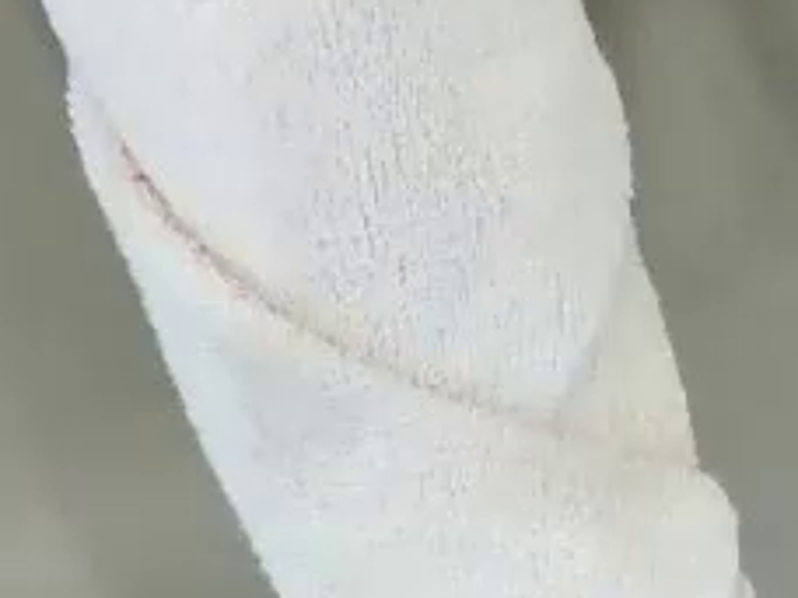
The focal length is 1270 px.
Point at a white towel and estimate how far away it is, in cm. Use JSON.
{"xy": [344, 106], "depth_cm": 15.7}
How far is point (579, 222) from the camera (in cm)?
17.1
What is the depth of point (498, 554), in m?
0.181
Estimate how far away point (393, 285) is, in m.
0.166
